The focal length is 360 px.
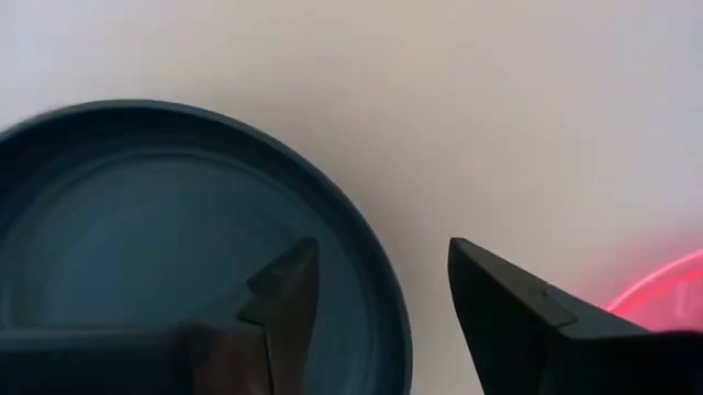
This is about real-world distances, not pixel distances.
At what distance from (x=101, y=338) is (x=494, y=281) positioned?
72 mm

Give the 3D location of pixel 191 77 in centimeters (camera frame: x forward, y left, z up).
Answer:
(14.2, 6.4, 4.8)

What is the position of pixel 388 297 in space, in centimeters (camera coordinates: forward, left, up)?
(14.9, -1.5, -4.1)

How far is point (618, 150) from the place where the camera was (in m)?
0.139

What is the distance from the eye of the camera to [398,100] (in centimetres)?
14.0

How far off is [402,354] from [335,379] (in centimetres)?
3.2

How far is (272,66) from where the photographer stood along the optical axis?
0.140 metres

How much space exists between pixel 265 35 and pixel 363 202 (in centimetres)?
7.6

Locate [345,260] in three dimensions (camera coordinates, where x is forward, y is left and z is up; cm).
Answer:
(14.9, 0.3, -2.6)

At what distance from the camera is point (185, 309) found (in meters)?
0.150

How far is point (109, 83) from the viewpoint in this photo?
14.3 cm

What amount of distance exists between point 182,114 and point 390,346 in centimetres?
12.5

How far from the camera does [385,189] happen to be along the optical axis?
0.146 metres

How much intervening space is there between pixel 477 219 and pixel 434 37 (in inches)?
2.90

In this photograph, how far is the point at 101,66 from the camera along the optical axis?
0.467 ft

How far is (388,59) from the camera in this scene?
0.138 metres

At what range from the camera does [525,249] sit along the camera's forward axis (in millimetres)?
148

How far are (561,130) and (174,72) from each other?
15.5cm
